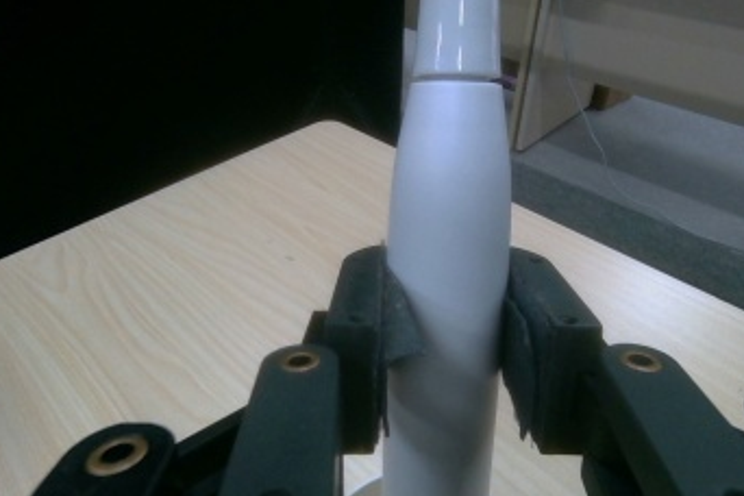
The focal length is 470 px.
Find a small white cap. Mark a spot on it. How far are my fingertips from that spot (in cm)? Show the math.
Where the fingertips would meet: pixel (434, 279), depth ≈ 11.2 cm
Small white cap: pixel (457, 18), depth ≈ 8.4 cm
Ahead = object depth - fingertip depth = 8.4 - 11.2 = -2.8 cm
Right of the fingertips ≈ 0.2 cm
Down from the fingertips ≈ -4.8 cm
Distance = √(ahead² + right² + down²) = √((-2.8)² + 0.2² + (-4.8)²) = 5.6 cm
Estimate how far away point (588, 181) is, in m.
1.719
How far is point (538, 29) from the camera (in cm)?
151.9
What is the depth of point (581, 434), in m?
0.074
